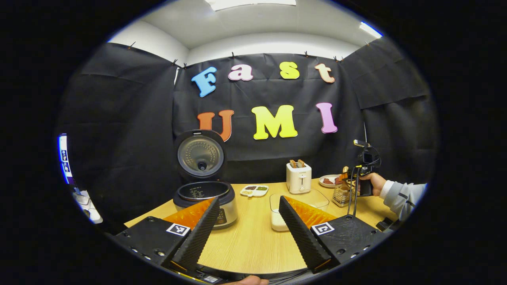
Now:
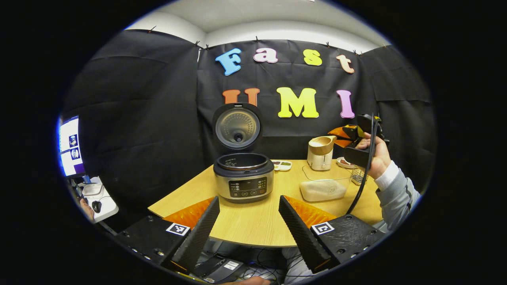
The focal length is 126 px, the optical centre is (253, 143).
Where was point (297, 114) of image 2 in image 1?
[274, 134]
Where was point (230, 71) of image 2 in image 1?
[205, 92]
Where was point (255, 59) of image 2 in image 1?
[230, 77]
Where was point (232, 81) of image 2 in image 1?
[207, 103]
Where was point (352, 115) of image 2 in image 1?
[335, 129]
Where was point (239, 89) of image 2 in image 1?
[213, 112]
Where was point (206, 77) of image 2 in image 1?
[182, 99]
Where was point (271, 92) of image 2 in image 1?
[246, 113]
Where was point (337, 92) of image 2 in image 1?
[317, 105]
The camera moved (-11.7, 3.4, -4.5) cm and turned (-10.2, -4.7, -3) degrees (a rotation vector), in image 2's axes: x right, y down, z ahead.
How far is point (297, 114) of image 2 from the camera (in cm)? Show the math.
In image 1: (274, 134)
Lens distortion: too large to triangulate
Depth by eye ≈ 99.1 cm
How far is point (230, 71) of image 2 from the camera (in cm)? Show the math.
In image 1: (205, 92)
Lens distortion: too large to triangulate
Depth by eye ≈ 101.1 cm
